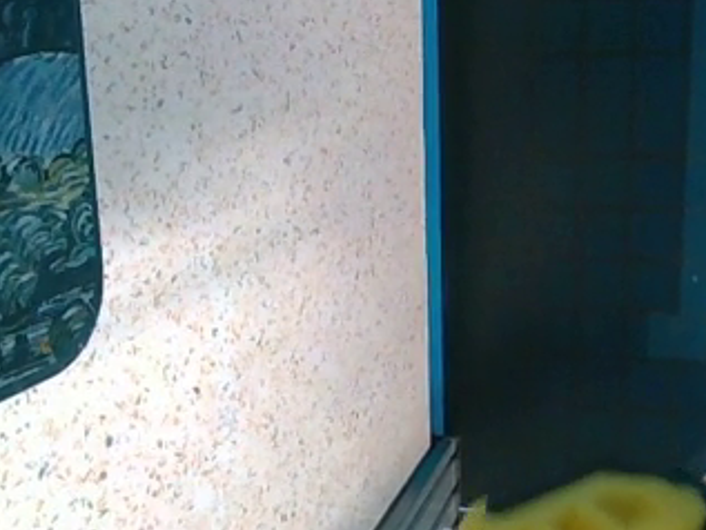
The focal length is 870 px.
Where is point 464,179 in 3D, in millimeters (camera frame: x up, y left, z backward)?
(63, -83, -637)

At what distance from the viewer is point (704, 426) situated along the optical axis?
60.5cm

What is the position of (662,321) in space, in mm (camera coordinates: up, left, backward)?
(-41, -222, -603)

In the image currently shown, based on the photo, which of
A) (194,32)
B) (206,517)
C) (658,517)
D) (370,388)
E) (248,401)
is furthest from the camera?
(370,388)

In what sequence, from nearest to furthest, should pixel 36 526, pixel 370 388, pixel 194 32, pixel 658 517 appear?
pixel 658 517 → pixel 36 526 → pixel 194 32 → pixel 370 388

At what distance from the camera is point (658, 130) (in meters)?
0.578

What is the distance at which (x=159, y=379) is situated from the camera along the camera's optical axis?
0.300 m

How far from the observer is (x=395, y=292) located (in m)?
0.529

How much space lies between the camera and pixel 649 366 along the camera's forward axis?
0.613 meters

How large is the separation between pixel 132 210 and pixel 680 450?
0.481 m

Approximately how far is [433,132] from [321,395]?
0.836 ft

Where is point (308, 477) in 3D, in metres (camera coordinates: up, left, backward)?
(-0.102, 0.021, -0.422)

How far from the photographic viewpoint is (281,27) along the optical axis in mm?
374

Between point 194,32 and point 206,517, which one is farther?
point 206,517

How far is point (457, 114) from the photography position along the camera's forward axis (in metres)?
0.628

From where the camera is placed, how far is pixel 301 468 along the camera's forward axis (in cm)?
41.3

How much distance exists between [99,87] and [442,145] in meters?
0.397

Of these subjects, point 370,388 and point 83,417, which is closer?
point 83,417

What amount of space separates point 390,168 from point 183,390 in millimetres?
238

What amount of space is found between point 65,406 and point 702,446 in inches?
19.52

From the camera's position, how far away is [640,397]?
620mm

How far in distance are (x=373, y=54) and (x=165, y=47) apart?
20.1 centimetres

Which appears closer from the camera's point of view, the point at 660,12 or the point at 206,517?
the point at 206,517
